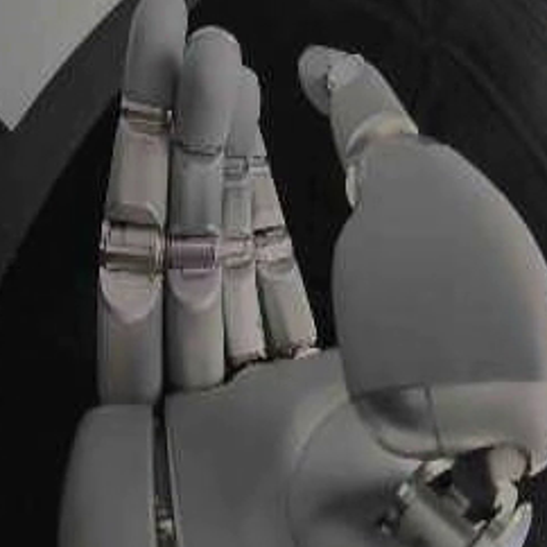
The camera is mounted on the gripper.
Question: Along the viewing direction, how far away is the spot at x=360, y=10? Use cm.
Answer: ~61.7 cm

Question: How far do you reckon the spot at x=360, y=10 is from the spot at x=396, y=16? Use cm.
Answer: ~12.7 cm

Question: Say how far the spot at x=457, y=25 is from the spot at x=518, y=168. Use cm.
Answer: ~44.6 cm

Question: is the spot at x=457, y=25 further away than 36 cm from cam
Return a boolean.
Answer: True

Question: What distance is the spot at x=396, y=16 from the camera at? Use cm.
Answer: ~65.2 cm

Question: Need depth of the spot at x=516, y=82 from the camera. Use cm.
Answer: ~80.2 cm

Question: Say the depth of the spot at x=407, y=41. Use cm.
Answer: ~65.9 cm

Question: Let me know the depth of the spot at x=518, y=168. Use cm.
Answer: ~77.1 cm

